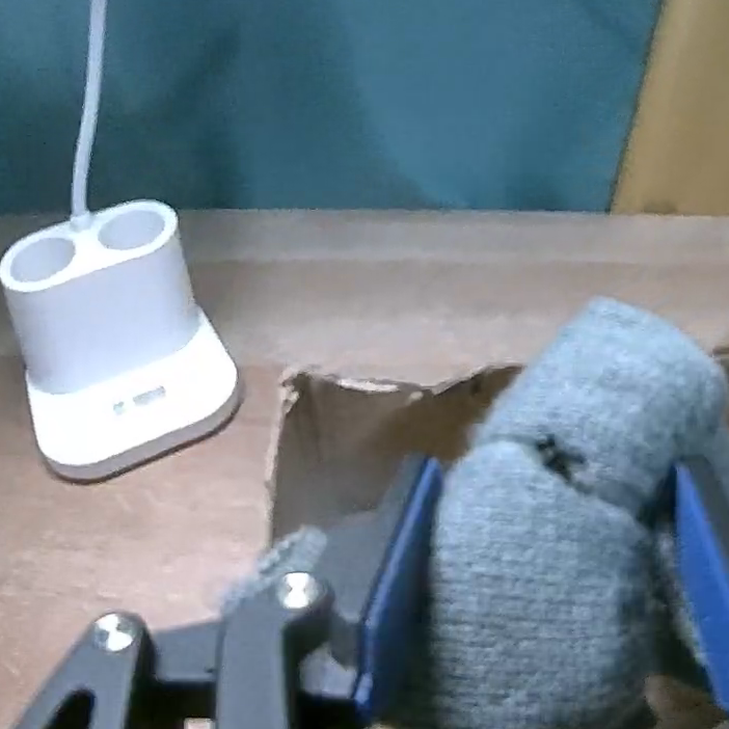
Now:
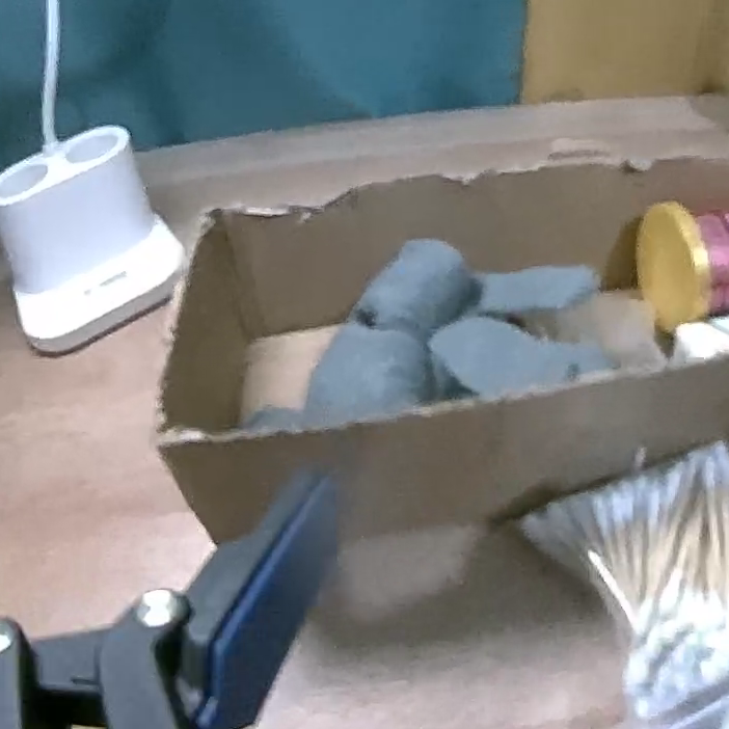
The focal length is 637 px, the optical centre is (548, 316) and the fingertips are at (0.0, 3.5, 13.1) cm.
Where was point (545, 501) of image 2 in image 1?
out of view
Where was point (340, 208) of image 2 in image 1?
[458, 392]
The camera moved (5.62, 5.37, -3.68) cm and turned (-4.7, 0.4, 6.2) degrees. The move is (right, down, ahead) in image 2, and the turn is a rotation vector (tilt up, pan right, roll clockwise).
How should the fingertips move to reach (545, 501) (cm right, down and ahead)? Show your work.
Match in image 1: out of view, so can't triangulate
Estimated depth ≈ 20.7 cm
Right of the camera ≈ -0.1 cm
Down from the camera ≈ 6.2 cm
From the fingertips = (right, down, depth) - fingertips = (-0.1, 6.2, 20.7) - (0.0, 3.5, 13.1) = (-0.1, 2.7, 7.6) cm
Between the fingers? no
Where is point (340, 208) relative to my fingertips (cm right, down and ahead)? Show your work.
Match in image 1: (458, 392)
Lens distortion: small
Corrected for the turn = (458, 392) rotated by (4.7, -0.4, -6.2) degrees = (460, 349)
Disparity in y = 349 - 208 = 141 px
Pixels from centre = 349 - 316 = 33 px
Depth = (focal length · move down - pixels from centre · move ahead) / disparity = (637 · 5.37 - 33 · (-3.68)) / 141 = (3420.69 - (-121.44)) / 141 = 3542.13 / 141 = 25.1 cm
Right of the camera ≈ -8.6 cm
Down from the camera ≈ -4.5 cm
From the fingertips = (right, down, depth) - fingertips = (-8.6, -4.5, 25.1) - (0.0, 3.5, 13.1) = (-8.6, -8.0, 12.0) cm
Between the fingers? no
